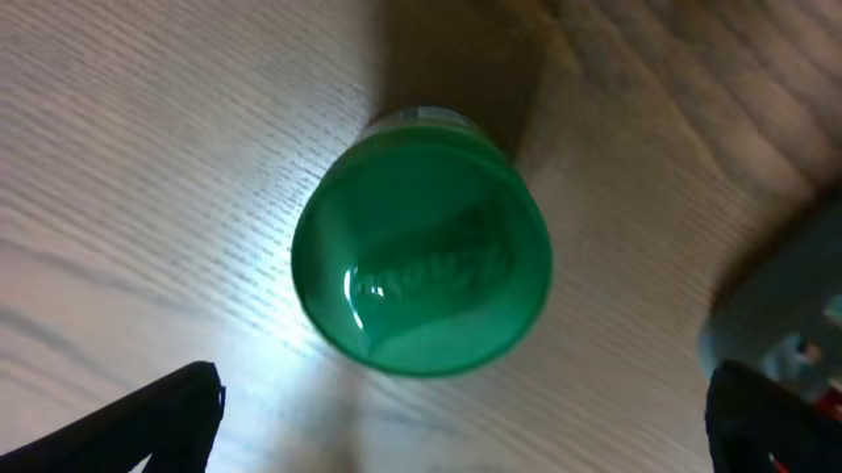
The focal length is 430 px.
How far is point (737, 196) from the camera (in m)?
0.190
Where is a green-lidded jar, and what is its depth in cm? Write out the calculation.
Pixel: (422, 255)
Edge pixels: (332, 344), (509, 167)
Apparent size = sqrt((509 - 332)^2 + (344 - 167)^2) = 250 px
True size: about 6.5 cm
Depth = focal length * true size / apparent size = 430 * 6.5 / 250 = 11.2 cm
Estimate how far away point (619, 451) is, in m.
0.248
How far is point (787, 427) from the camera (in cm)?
6.9
